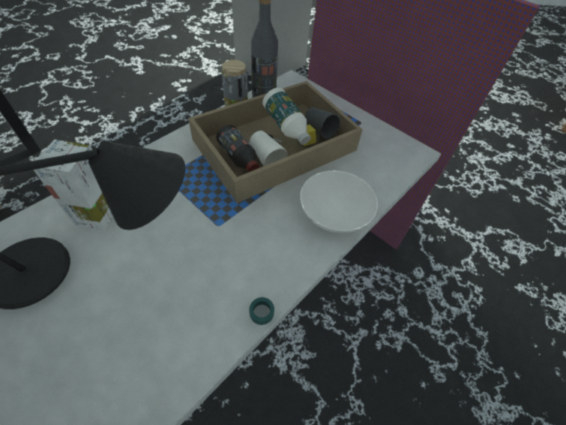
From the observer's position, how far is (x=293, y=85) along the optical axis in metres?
1.01

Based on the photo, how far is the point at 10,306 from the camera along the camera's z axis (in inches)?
25.18

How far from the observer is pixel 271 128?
1.00 metres

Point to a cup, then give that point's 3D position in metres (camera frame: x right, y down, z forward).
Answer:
[318,120], at (0.096, -0.249, 0.926)

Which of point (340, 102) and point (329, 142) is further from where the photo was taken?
point (340, 102)

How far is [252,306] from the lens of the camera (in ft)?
2.15

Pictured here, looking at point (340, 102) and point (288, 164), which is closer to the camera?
point (288, 164)

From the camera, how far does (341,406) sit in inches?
45.45

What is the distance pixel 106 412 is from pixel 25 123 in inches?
77.10

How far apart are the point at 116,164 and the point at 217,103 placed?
1.78 meters

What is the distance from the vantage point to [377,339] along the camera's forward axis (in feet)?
4.25

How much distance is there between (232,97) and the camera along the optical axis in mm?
991

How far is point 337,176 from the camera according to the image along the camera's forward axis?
0.85 meters

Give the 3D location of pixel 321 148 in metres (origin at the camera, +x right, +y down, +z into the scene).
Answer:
(0.097, -0.162, 0.863)

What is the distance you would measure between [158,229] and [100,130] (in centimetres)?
145.2

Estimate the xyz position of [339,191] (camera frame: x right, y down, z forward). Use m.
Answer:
(0.141, -0.054, 0.856)

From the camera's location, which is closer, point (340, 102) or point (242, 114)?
point (242, 114)

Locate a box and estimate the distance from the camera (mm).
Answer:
[75,186], 653 mm

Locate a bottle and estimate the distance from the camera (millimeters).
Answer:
(264, 50), 932 millimeters

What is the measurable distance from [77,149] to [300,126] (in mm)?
486
